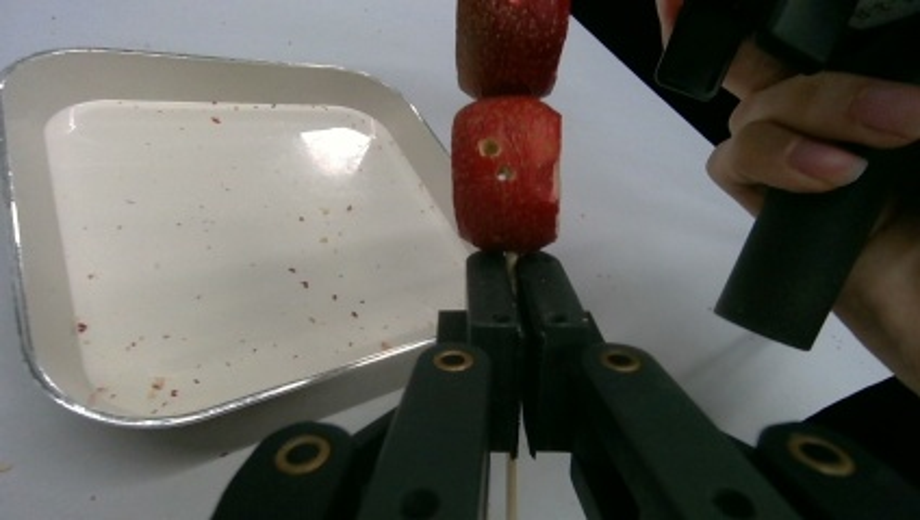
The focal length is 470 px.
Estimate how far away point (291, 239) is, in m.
0.171
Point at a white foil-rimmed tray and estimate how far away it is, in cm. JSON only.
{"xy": [241, 250], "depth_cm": 16.0}
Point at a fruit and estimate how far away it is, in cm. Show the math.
Pixel: (506, 133)
Edges: (506, 96), (506, 250)
Apparent size = 250 - 96 = 154 px
Physical size: about 2.9 cm
Distance from the camera = focal length * physical size / apparent size = 470 * 2.9 / 154 = 8.9 cm
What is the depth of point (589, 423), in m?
0.069
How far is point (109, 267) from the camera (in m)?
0.139
